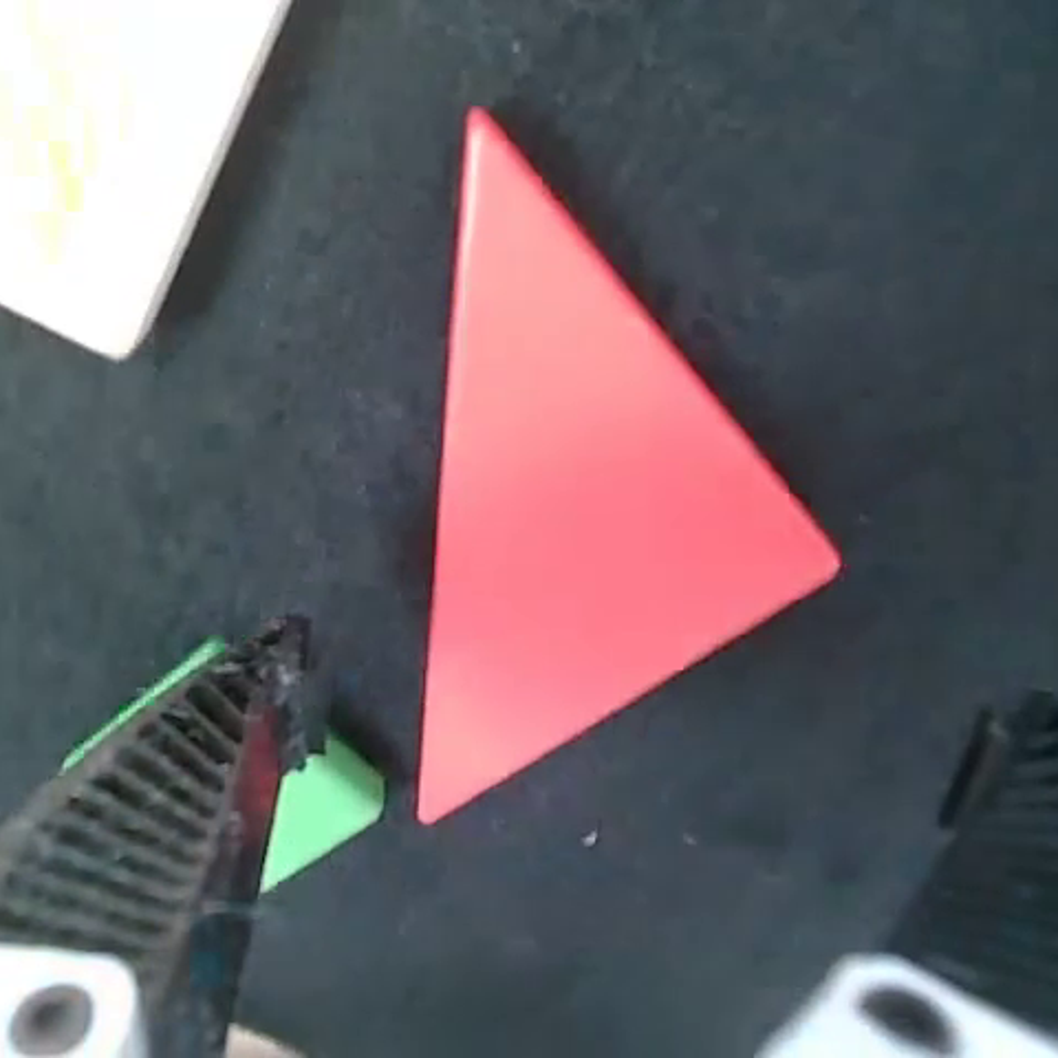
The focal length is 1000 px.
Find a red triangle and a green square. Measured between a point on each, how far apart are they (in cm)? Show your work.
Red triangle: pixel (578, 488), depth ≈ 11.7 cm
Green square: pixel (303, 805), depth ≈ 14.5 cm
Difference across the image ≈ 5.7 cm
Depth difference = 14.5 - 11.7 = 2.8 cm
Total distance = sqrt(difference across the image^2 + depth difference^2) = sqrt(5.7^2 + 2.8^2) = 6.4 cm
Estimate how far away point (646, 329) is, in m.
0.108
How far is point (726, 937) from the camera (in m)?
0.166
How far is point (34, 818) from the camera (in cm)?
9.1
